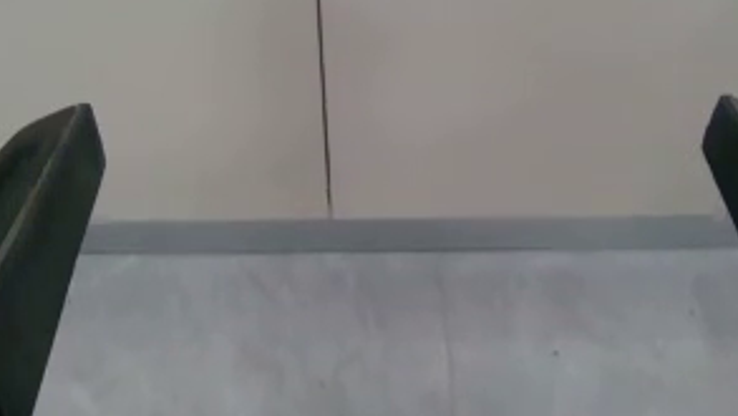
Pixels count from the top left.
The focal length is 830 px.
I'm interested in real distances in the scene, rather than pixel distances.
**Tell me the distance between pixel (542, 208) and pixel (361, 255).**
about 24.3 centimeters

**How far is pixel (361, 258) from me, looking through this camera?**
about 103.4 centimeters

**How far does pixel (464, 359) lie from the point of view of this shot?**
about 93.5 centimeters

